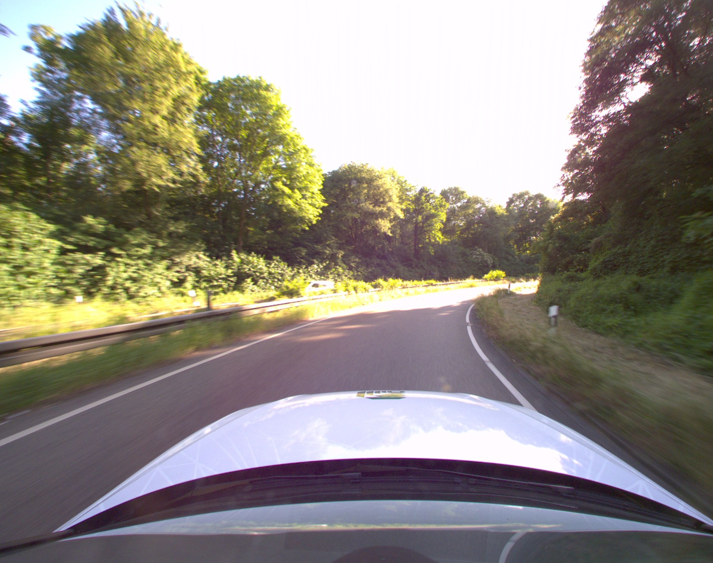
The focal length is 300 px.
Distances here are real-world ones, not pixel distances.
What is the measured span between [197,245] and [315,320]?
17.3m

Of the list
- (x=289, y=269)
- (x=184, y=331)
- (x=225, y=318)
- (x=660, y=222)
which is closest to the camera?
(x=184, y=331)

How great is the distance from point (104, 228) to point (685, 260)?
29.0 m

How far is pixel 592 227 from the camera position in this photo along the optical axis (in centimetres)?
2776

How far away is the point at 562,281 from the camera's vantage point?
50.0ft

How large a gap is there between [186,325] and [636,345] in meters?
10.2

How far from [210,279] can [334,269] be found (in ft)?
43.8

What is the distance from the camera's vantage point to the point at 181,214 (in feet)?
84.7

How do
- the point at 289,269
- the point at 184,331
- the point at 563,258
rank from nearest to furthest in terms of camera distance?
the point at 184,331 → the point at 563,258 → the point at 289,269

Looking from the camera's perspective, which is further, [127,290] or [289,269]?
[289,269]

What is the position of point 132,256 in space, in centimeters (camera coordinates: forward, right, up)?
(1859, -1320, 148)

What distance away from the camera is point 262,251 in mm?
30144

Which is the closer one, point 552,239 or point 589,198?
point 589,198

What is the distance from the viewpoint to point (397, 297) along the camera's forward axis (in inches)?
838

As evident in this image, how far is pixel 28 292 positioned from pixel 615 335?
22.9 metres

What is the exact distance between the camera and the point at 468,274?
55138 millimetres

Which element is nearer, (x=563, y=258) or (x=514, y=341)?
(x=514, y=341)

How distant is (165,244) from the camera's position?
67.0 ft

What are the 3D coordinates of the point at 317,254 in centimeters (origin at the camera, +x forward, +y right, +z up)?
(3663, -459, 332)

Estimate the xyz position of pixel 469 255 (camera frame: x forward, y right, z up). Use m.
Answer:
(59.53, 23.44, 5.31)

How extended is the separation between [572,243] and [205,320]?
29.8 metres

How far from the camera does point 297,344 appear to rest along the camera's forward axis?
6.83 meters

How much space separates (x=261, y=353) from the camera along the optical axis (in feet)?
19.8
